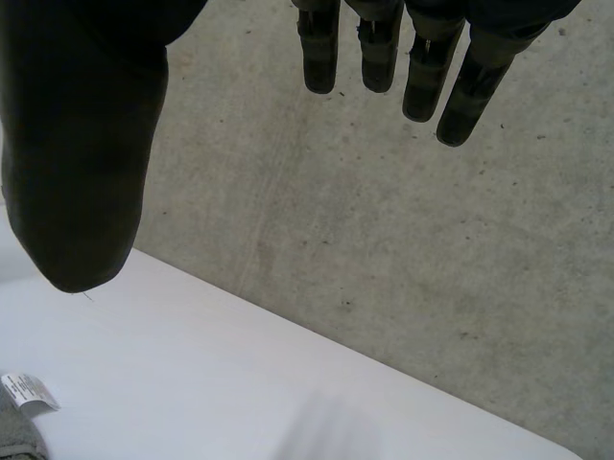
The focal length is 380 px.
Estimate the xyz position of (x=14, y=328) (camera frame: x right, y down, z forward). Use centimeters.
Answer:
(-36.7, 12.9, 47.5)

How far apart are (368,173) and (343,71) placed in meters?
0.184

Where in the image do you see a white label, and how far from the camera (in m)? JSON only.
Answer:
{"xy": [28, 391], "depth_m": 0.352}

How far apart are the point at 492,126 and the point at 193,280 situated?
1.980 ft

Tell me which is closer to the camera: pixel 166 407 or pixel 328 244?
pixel 166 407

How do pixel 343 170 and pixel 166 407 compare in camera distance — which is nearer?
pixel 166 407

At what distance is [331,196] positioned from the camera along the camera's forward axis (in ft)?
2.243

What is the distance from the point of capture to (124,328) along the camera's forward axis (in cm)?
53.9

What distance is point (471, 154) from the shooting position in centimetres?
60.6

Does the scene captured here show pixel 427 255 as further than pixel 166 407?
Yes

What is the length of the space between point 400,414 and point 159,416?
0.342 metres

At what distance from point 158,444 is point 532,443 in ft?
1.826

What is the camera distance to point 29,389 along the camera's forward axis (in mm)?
354

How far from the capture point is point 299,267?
71.4 centimetres

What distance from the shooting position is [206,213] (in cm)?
76.5

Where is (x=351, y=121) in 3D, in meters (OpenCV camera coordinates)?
(0.084, -0.185, 0.661)

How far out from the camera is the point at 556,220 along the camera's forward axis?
577 millimetres

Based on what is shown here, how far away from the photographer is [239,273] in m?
0.754
